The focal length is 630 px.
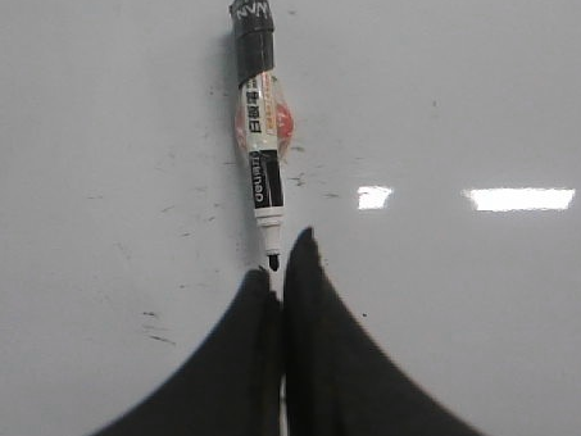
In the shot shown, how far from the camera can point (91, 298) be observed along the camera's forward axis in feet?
1.128

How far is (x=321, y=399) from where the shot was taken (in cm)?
8.0

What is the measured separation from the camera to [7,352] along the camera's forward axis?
34.6cm

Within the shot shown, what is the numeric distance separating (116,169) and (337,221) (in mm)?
125

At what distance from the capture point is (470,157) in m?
0.333

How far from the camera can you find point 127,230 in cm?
34.4

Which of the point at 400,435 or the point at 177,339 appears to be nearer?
the point at 400,435

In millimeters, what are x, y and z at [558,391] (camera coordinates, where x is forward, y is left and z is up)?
(324, -134, -86)

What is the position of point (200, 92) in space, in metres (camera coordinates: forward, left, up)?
(0.345, 0.050, 0.069)

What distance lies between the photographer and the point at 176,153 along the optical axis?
344 mm

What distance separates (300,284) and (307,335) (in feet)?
0.038

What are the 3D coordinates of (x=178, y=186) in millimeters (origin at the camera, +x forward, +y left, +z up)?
(343, 61, 17)

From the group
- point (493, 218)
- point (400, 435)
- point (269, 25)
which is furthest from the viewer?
point (493, 218)

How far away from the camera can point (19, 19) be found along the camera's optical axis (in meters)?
0.354

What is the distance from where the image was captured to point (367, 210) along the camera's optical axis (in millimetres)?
335

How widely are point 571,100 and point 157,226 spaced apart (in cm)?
23.1

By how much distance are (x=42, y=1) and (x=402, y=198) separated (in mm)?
232

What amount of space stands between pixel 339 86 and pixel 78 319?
18.9cm

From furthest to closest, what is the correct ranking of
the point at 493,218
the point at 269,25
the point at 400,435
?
the point at 493,218 > the point at 269,25 > the point at 400,435

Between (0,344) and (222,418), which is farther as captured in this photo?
(0,344)

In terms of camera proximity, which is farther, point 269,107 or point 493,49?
point 493,49

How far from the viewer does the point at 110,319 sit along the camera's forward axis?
34.2 cm

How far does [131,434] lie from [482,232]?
289 millimetres
